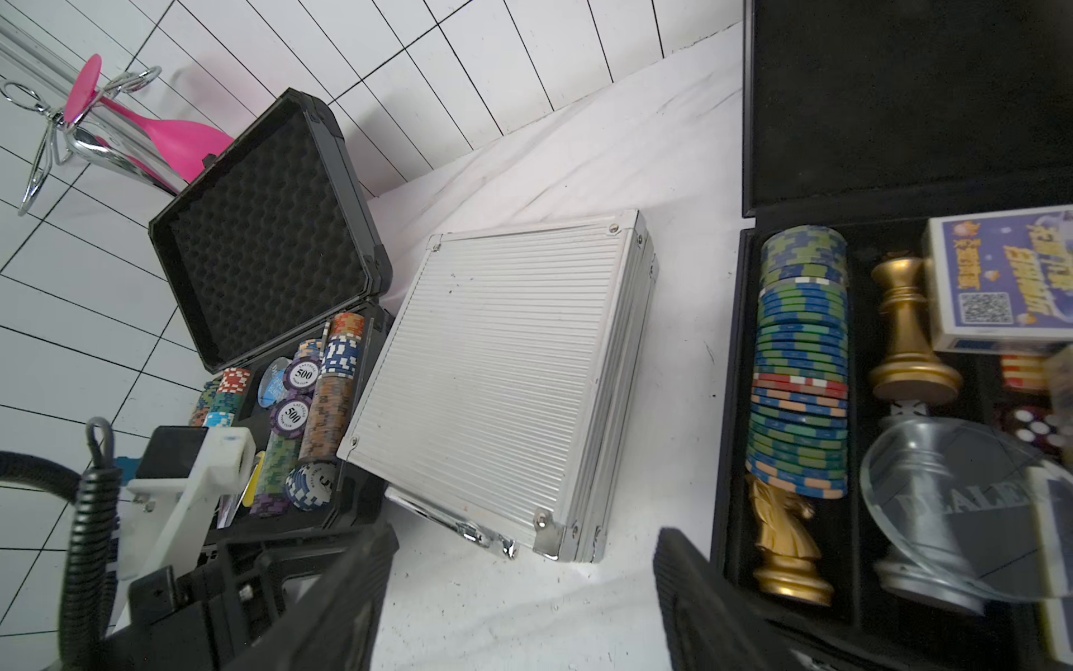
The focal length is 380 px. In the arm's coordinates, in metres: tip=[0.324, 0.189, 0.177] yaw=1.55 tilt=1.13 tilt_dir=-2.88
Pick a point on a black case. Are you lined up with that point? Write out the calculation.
Black case: at (869, 80)
Where the gripper would land if it went straight down: (670, 582)
Error right in the picture: about 0.162 m
Error up in the picture: about 0.204 m
Picture right, in the arm's axes = (cos(yaw), sin(yaw)) = (cos(1.55), sin(1.55)) = (0.021, 1.000)
Picture up, in the arm's axes = (-sin(yaw), cos(yaw)) = (-1.000, 0.021)
Move = error right * picture right + error up * picture up = 0.162 * (0.021, 1.000) + 0.204 * (-1.000, 0.021) = (-0.201, 0.166) m
New position = tip + move = (0.324, 0.189) + (-0.201, 0.166) = (0.123, 0.355) m
Distance to move = sqrt((-0.201)^2 + 0.166^2) = 0.261 m
Lined up (within 0.02 m)? 0.261 >= 0.02, so no
